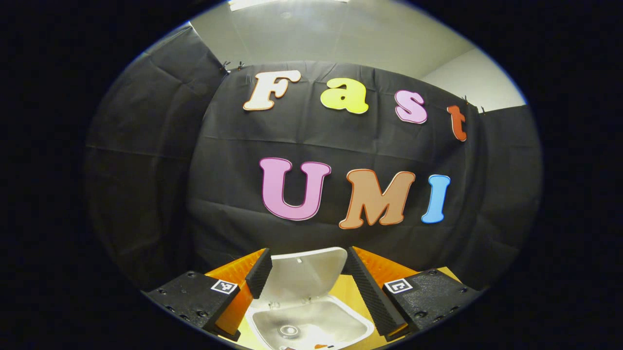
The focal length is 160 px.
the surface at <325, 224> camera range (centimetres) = 62
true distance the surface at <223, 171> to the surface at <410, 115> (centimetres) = 95
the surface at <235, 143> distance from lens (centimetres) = 66
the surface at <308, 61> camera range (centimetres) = 64
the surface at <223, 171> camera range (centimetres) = 66
